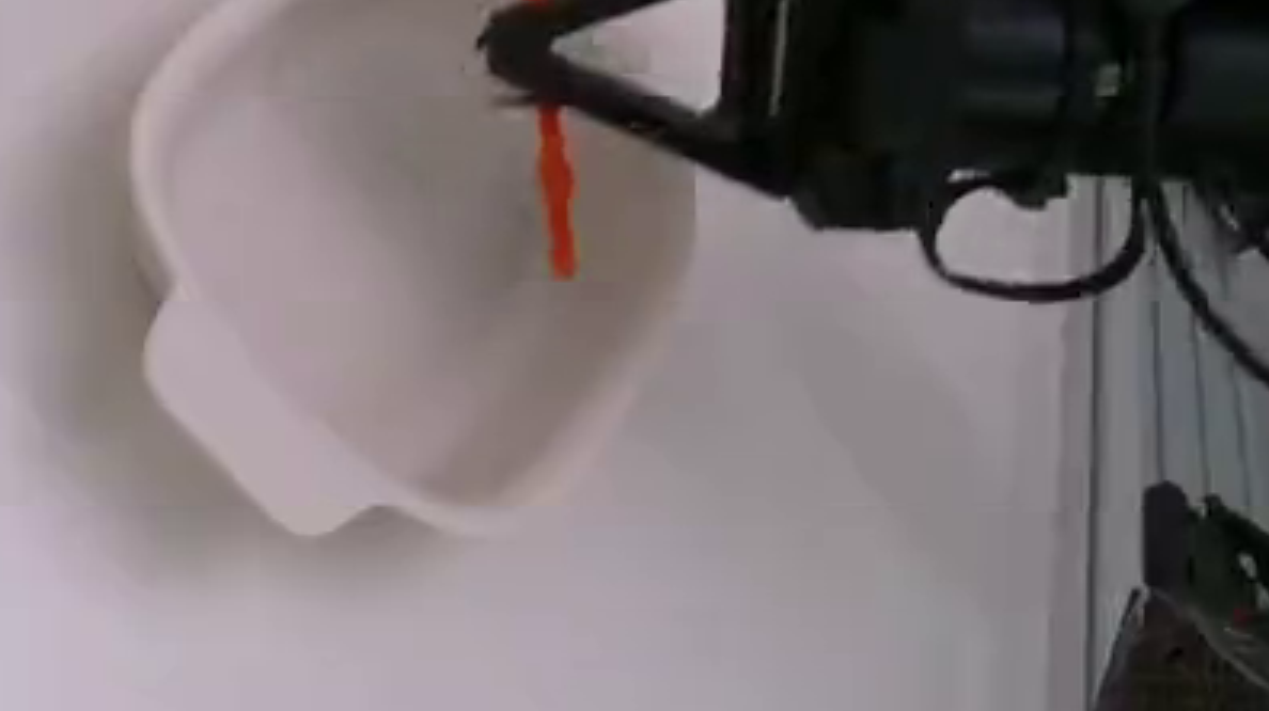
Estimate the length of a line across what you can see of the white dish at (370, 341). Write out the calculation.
Real size ~ 14.6 cm
Edges: (213, 11), (571, 475)
Apparent size = sqrt((571 - 213)**2 + (475 - 11)**2) = 586 px
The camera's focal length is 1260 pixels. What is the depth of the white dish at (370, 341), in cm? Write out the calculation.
Distance from the camera = focal length * real size / apparent size = 1260 * 14.6 / 586 = 31.4 cm
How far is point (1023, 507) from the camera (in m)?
0.547
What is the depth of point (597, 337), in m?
0.374
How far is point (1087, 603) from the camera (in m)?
0.525
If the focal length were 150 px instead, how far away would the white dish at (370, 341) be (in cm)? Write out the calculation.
Distance from the camera = focal length * real size / apparent size = 150 * 14.6 / 586 = 3.7 cm
